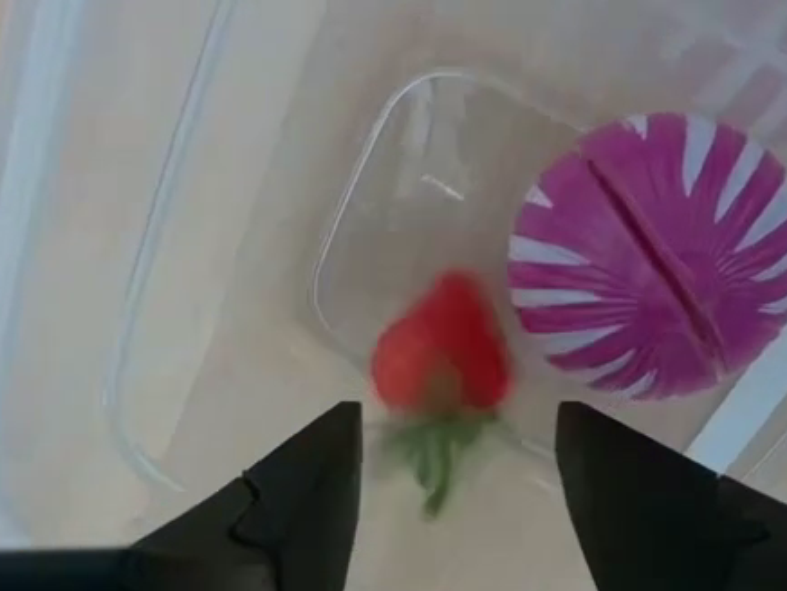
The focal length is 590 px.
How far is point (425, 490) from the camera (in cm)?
17.1
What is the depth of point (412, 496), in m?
0.173
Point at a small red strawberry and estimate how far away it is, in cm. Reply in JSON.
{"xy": [439, 367], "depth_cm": 14.1}
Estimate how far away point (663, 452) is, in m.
0.081
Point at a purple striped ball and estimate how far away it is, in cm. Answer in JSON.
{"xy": [661, 246], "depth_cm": 9.5}
